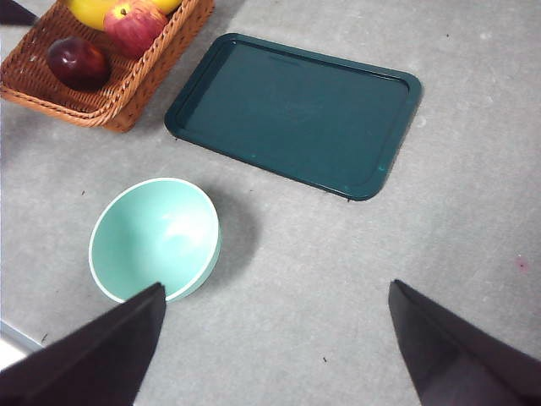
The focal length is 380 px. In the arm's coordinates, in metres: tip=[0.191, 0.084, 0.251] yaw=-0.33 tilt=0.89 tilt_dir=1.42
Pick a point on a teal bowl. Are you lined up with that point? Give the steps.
Teal bowl: pixel (156, 238)
Spot straight below the gripper: (334, 365)
Offset right in the image ≈ -0.176 m
Offset up in the image ≈ 0.124 m
Image right, in the arm's axes = (cos(yaw), sin(yaw)) = (cos(-0.33), sin(-0.33)) = (0.946, -0.324)
Image up, in the arm's axes = (-sin(yaw), cos(yaw)) = (0.324, 0.946)
Move = offset right · image right + offset up · image up = -0.176 · (0.946, -0.324) + 0.124 · (0.324, 0.946) = (-0.126, 0.174) m
Target = tip + move = (0.191, 0.084) + (-0.126, 0.174) = (0.065, 0.258) m
Length of the move = √((-0.126)² + 0.174²) = 0.215 m
Lined up (within 0.02 m)? 0.215 ≥ 0.02, so no
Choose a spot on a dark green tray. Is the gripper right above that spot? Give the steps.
Dark green tray: pixel (296, 111)
Spot straight below the gripper: (334, 365)
Offset right in the image ≈ -0.025 m
Offset up in the image ≈ 0.266 m
Image right, in the arm's axes = (cos(yaw), sin(yaw)) = (cos(-0.33), sin(-0.33)) = (0.946, -0.324)
Image up, in the arm's axes = (-sin(yaw), cos(yaw)) = (0.324, 0.946)
Move = offset right · image right + offset up · image up = -0.025 · (0.946, -0.324) + 0.266 · (0.324, 0.946) = (0.063, 0.260) m
Target = tip + move = (0.191, 0.084) + (0.063, 0.260) = (0.254, 0.344) m
Length of the move = √(0.063² + 0.260²) = 0.268 m
Lined up (within 0.02 m)? 0.268 ≥ 0.02, so no
